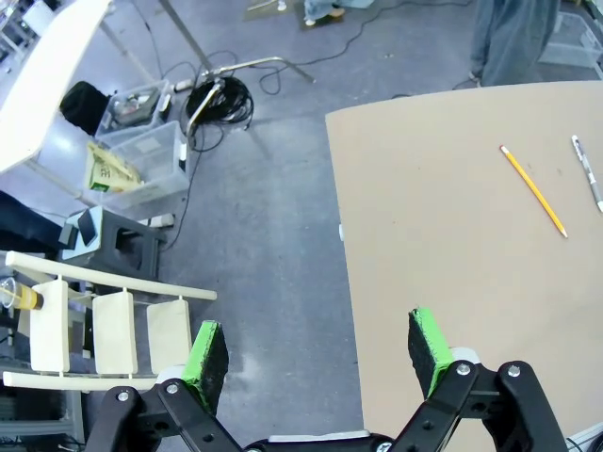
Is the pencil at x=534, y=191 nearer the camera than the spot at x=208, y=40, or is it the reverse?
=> pencil at x=534, y=191
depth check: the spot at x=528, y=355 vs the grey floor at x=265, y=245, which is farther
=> grey floor at x=265, y=245
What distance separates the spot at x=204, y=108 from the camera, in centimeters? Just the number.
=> 183.6
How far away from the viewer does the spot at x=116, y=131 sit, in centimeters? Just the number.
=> 193.2
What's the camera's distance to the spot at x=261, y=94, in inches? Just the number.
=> 71.9
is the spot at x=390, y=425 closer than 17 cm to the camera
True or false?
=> false
